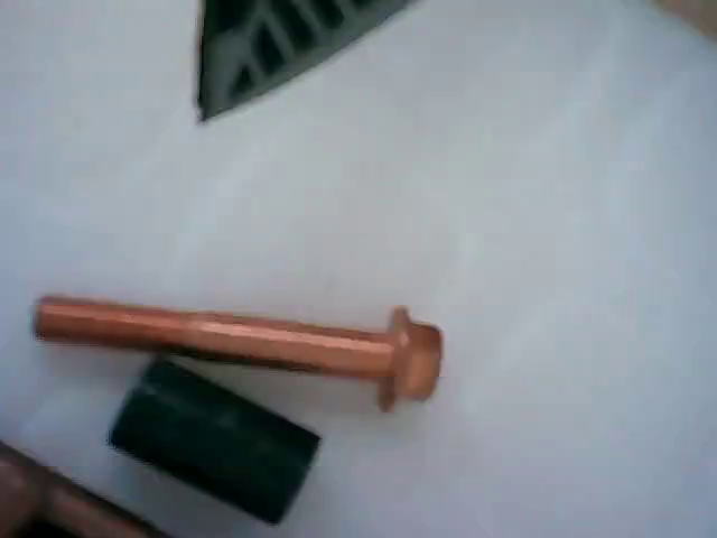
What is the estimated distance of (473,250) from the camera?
236 mm

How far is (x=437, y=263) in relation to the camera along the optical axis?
0.777 ft

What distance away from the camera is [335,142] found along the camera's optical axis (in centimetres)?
22.5

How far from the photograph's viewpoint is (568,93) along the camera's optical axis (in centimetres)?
22.1

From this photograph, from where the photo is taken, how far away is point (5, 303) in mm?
228

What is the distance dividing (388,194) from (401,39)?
6.5 cm

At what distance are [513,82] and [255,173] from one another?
12.0cm

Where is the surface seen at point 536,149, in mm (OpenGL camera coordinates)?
(74, 54, -226)

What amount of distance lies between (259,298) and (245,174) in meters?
0.06

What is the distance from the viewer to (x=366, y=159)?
8.94 inches

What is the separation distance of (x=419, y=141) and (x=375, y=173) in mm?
24

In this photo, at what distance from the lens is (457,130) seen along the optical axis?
225mm

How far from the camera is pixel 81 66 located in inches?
8.45

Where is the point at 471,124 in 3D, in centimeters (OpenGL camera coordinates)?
(4.5, 6.4, -22.5)

